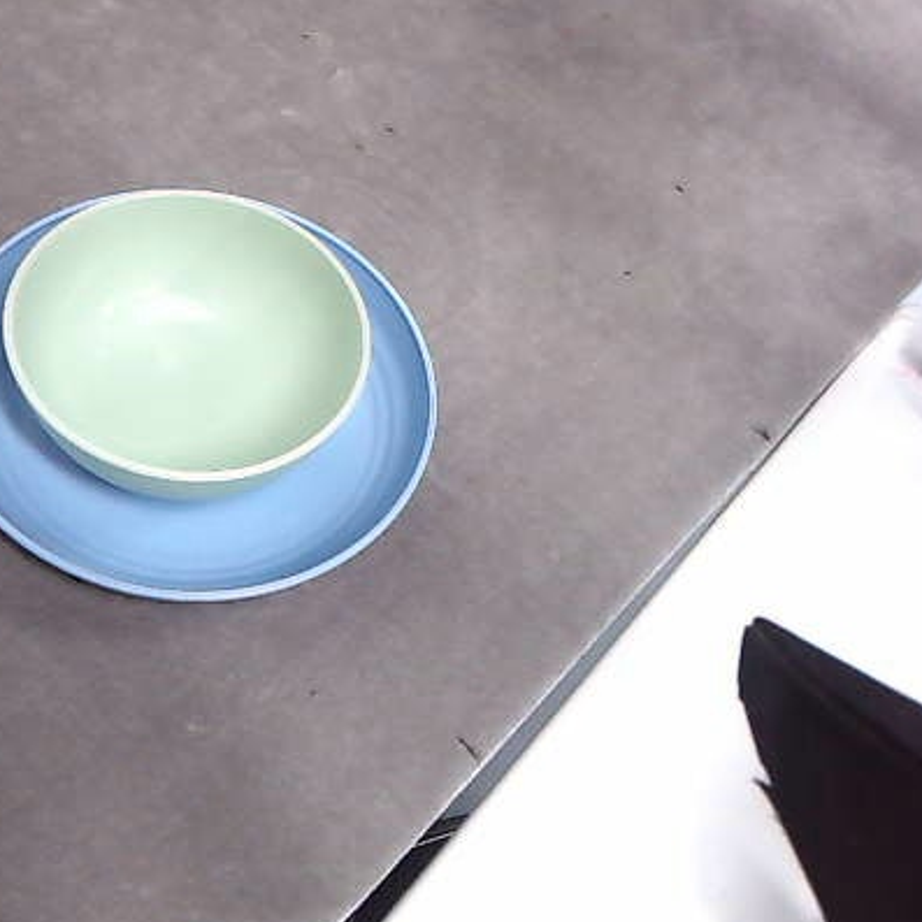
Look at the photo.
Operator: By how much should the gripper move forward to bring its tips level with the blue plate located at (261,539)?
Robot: approx. 0.262 metres
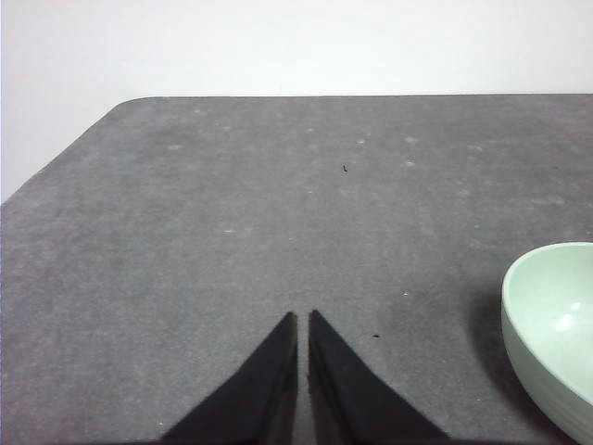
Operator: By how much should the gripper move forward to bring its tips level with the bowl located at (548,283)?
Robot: approx. 0.127 metres
